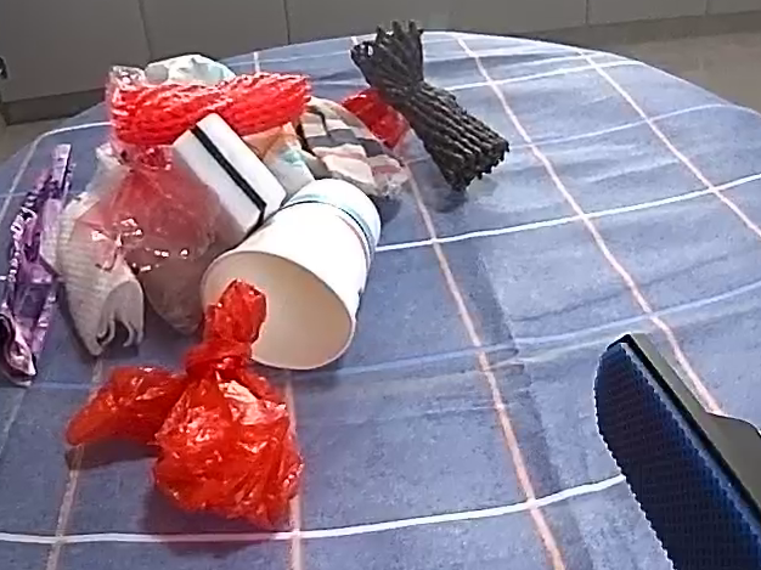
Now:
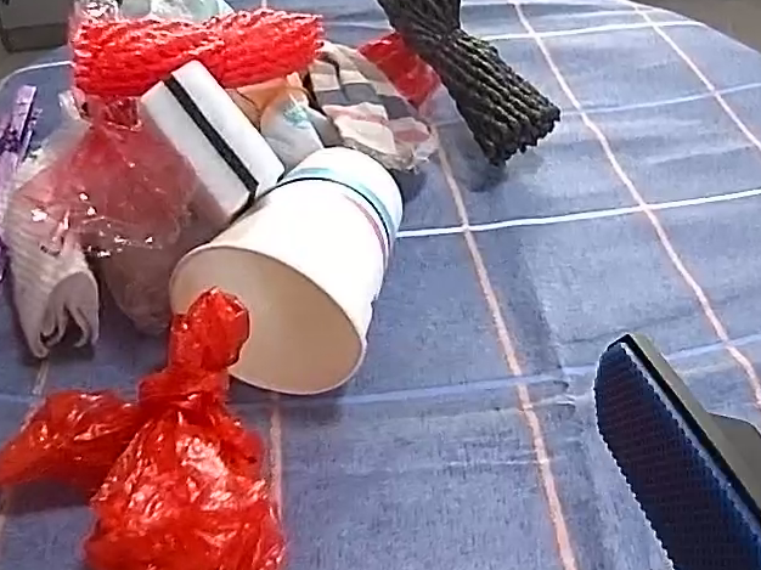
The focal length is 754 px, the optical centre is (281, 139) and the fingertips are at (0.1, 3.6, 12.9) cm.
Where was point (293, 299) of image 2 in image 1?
[299, 290]
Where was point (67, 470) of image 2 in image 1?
[130, 428]
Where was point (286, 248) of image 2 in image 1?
[292, 251]
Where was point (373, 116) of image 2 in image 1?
[354, 154]
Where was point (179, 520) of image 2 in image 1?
[224, 438]
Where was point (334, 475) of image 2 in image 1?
[337, 425]
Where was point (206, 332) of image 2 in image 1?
[234, 310]
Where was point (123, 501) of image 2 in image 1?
[179, 432]
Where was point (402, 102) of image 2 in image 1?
[378, 144]
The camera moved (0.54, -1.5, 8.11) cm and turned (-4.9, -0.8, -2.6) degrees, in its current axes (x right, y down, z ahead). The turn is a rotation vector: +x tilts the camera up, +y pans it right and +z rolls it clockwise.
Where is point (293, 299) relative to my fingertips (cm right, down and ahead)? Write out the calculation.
Same point in image 1: (299, 290)
Lens distortion: small
Corrected for the turn = (299, 290) rotated by (4.9, 0.8, 2.6) degrees = (304, 225)
Shift in y = 225 − 299 = -74 px
Pixels from centre = 225 − 139 = 86 px
Depth = (focal length × move down − pixels from centre × move ahead) ÷ shift = (754 × (-1.5) − 86 × 8.11) ÷ (-74) = (-1131 − 697.46) ÷ (-74) = -1828.46 ÷ (-74) = 24.7 cm
Right of the camera = (x − centre x) × depth ÷ focal length = (293 − 281) × 24.7 ÷ 754 = 0.4 cm
Down from the camera = (y − centre y) × depth ÷ focal length = (299 − 139) × 24.7 ÷ 754 = 5.2 cm
From the fingertips = (right, down, depth) − fingertips = (0.4, 5.2, 24.7) − (0.1, 3.6, 12.9) = (0.3, 1.6, 11.8) cm
Between the fingers? no
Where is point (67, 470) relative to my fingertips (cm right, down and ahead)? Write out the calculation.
Same point in image 1: (130, 428)
Lens distortion: too large to triangulate
Depth ≈ 21.2 cm
Right of the camera ≈ -6.7 cm
Down from the camera ≈ 10.3 cm
From the fingertips = (right, down, depth) − fingertips = (-6.7, 10.3, 21.2) − (0.1, 3.6, 12.9) = (-6.8, 6.7, 8.3) cm
Between the fingers? no
